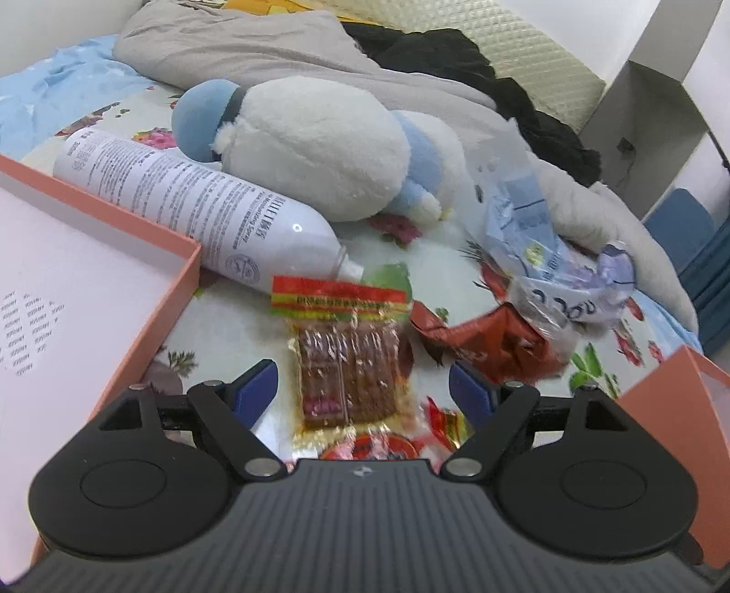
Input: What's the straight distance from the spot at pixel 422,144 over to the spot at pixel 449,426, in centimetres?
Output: approx 21.4 centimetres
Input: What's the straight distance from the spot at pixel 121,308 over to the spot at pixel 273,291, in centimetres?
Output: approx 9.2 centimetres
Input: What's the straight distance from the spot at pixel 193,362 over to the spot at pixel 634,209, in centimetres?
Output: approx 208.6 centimetres
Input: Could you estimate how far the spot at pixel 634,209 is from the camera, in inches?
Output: Somewhere near 56.2 inches.
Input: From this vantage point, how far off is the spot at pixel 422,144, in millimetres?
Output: About 262 millimetres from the camera.
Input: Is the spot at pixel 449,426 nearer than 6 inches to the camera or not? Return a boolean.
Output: false
